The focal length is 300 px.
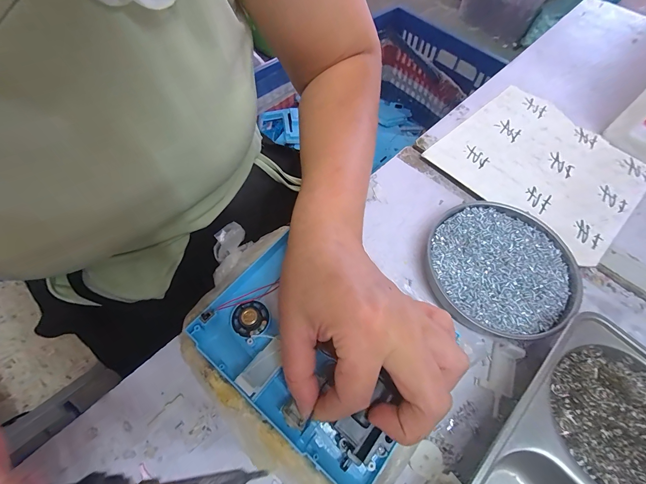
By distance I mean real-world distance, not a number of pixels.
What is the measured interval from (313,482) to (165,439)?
0.385ft

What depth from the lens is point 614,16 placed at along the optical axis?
554 millimetres

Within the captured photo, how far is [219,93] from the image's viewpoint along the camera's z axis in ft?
0.691

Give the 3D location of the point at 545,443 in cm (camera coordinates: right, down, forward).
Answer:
(14.8, 13.4, 20.0)

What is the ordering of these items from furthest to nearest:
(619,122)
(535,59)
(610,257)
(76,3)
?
(535,59) > (619,122) > (610,257) > (76,3)

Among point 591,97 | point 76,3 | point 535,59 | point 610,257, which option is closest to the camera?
point 76,3

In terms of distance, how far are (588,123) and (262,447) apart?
54.4 cm

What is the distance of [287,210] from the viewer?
0.436m

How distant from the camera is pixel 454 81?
1028mm

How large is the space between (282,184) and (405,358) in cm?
31.7

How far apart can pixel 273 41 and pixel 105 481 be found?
326mm

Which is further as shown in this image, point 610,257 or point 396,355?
point 610,257

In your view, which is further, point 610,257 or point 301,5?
point 610,257

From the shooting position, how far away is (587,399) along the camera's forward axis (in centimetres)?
22.5

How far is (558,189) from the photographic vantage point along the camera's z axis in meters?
0.350

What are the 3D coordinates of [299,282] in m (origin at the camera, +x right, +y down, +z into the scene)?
(-0.014, 0.024, 0.178)

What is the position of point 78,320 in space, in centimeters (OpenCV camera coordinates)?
(-31.2, 10.1, 38.5)

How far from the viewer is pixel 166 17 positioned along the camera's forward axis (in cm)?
16.3

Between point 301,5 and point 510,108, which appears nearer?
point 301,5

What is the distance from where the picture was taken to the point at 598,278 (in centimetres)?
30.4

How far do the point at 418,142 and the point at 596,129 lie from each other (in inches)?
9.97

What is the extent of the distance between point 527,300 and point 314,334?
8.41 inches

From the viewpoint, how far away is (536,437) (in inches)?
7.92
